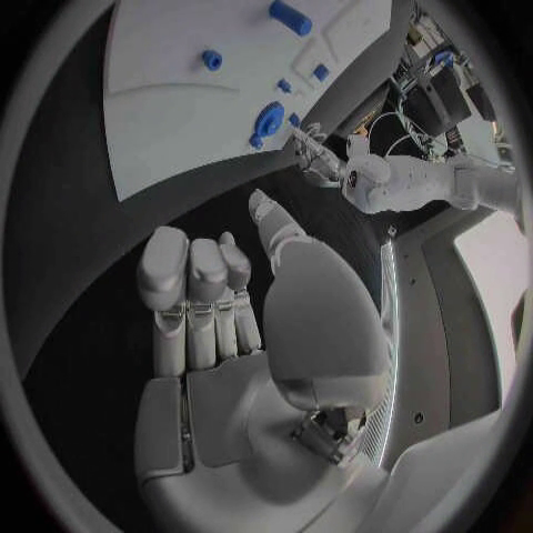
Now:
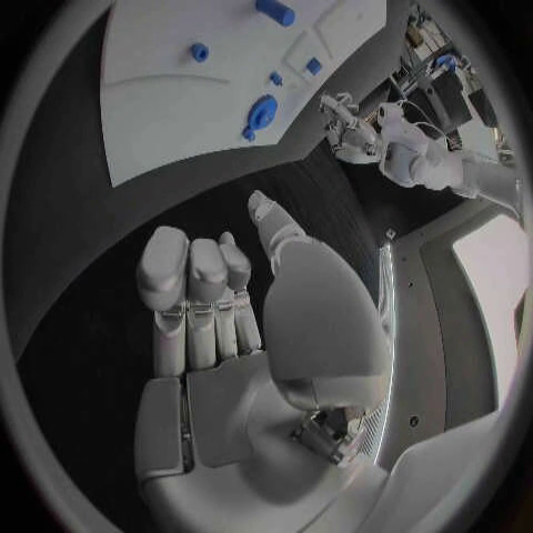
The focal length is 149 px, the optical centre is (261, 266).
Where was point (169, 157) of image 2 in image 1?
[177, 168]
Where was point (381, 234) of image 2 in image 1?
[382, 232]
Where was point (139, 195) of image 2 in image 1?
[146, 208]
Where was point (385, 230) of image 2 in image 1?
[387, 227]
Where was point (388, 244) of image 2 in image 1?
[389, 242]
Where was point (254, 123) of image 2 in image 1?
[262, 131]
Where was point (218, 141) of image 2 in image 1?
[226, 150]
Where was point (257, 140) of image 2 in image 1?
[264, 147]
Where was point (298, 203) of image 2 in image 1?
[300, 205]
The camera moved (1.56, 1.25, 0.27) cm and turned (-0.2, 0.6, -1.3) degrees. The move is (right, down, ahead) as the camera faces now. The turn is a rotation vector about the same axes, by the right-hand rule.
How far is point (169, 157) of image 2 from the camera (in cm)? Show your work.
Same point in image 1: (177, 168)
Lens distortion: too large to triangulate
Estimated depth ≈ 16.6 cm
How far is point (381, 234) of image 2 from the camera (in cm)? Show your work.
Same point in image 1: (382, 232)
Lens distortion: too large to triangulate
Estimated depth ≈ 235.9 cm
